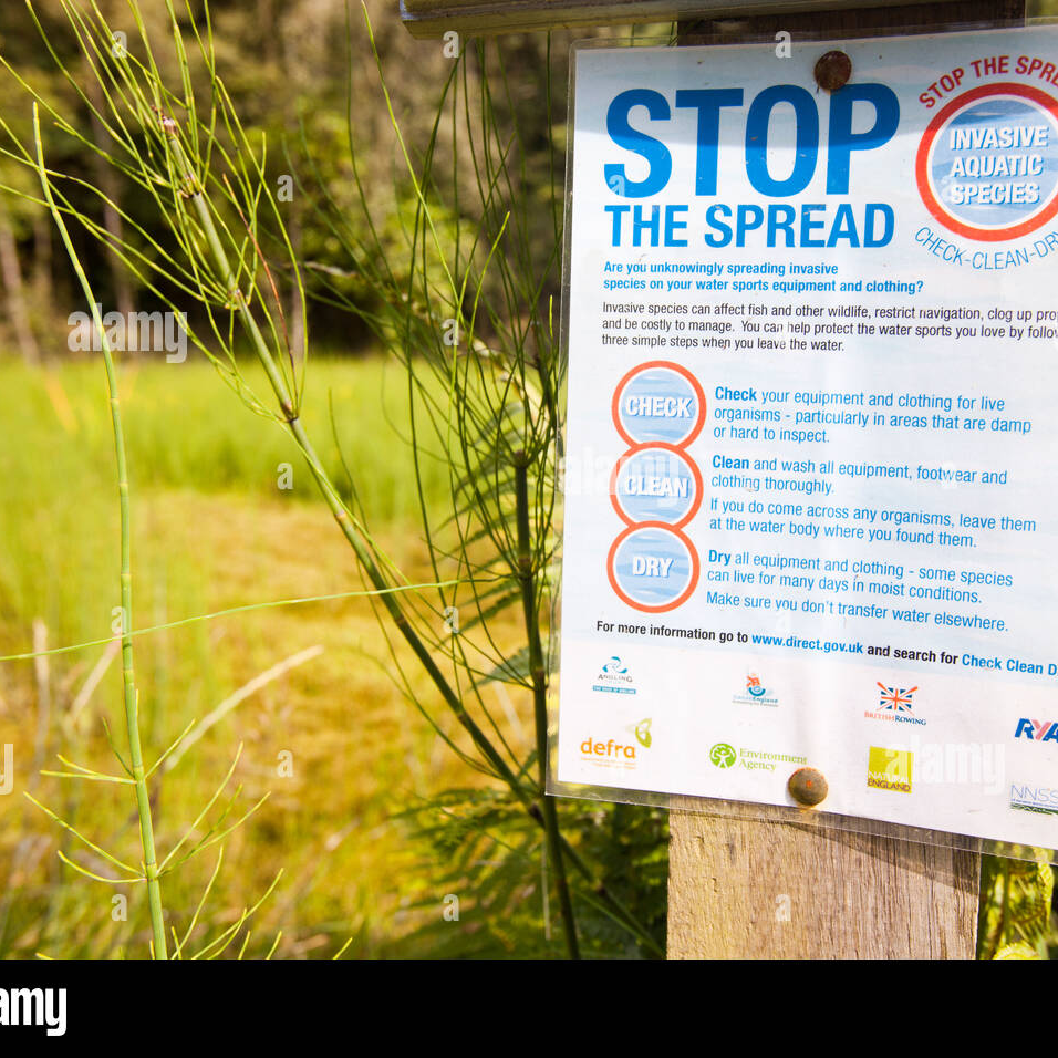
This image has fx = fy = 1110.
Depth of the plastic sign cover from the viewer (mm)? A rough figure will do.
424 millimetres
